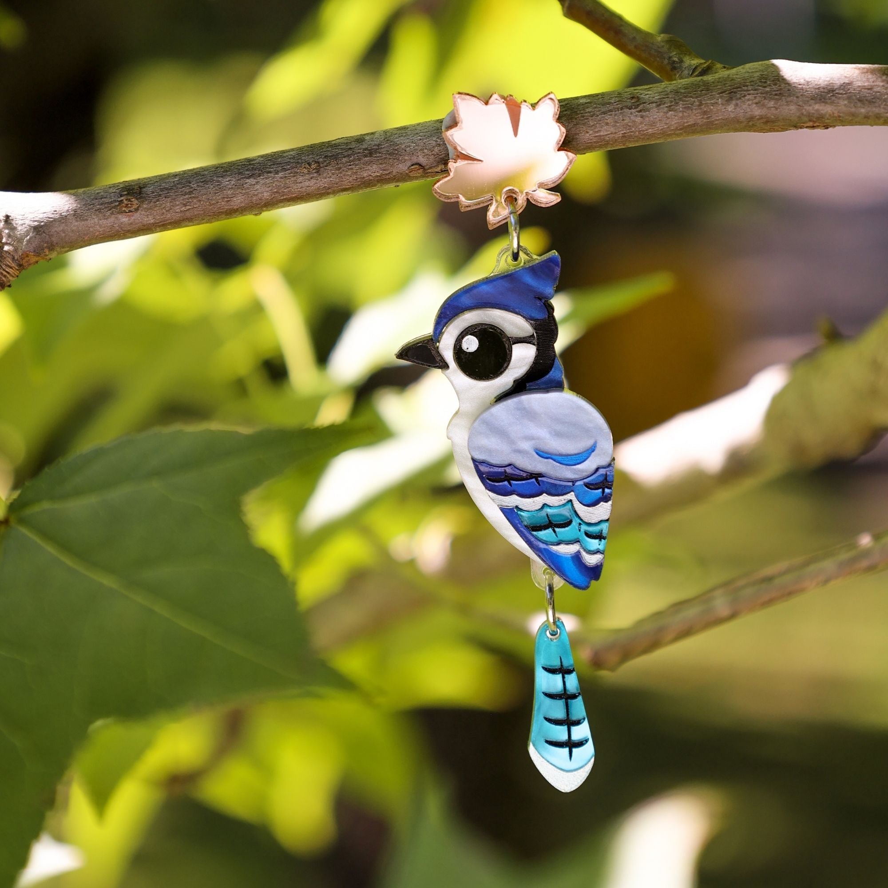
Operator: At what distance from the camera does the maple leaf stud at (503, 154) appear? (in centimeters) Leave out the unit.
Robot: 13.5
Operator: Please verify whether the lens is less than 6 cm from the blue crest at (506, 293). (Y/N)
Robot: N
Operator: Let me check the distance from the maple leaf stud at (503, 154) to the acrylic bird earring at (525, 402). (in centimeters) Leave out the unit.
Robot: 2.6
